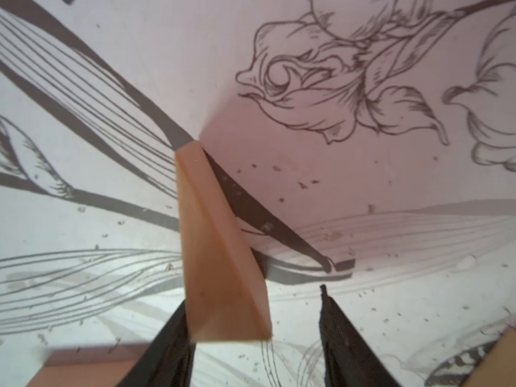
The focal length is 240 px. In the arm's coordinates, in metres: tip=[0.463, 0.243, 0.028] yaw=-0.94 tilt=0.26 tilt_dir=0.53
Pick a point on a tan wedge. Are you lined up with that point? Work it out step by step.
Tan wedge: pixel (217, 262)
Going straight down, the gripper lands at: (259, 288)
Error right in the picture ≈ -0.013 m
Error up in the picture ≈ 0.031 m
Picture right, in the arm's axes = (cos(yaw), sin(yaw)) = (cos(-0.94), sin(-0.94)) = (0.590, -0.808)
Picture up, in the arm's axes = (-sin(yaw), cos(yaw)) = (0.808, 0.590)
Move = error right × picture right + error up × picture up = -0.013 × (0.590, -0.808) + 0.031 × (0.808, 0.590) = (0.017, 0.029) m
New position = tip + move = (0.463, 0.243) + (0.017, 0.029) = (0.480, 0.272) m
Length of the move = √(0.017² + 0.029²) = 0.034 m
Lined up (within 0.02 m)? 0.034 ≥ 0.02, so no
